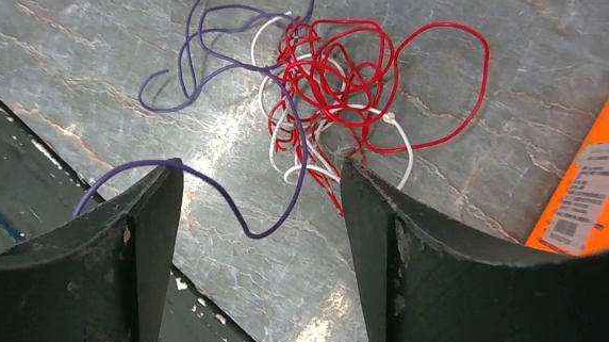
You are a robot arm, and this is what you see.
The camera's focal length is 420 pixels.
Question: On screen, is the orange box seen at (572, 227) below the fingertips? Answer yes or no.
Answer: Yes

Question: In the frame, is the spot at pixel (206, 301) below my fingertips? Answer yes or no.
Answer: Yes

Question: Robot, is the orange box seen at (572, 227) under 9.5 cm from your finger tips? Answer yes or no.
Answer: No

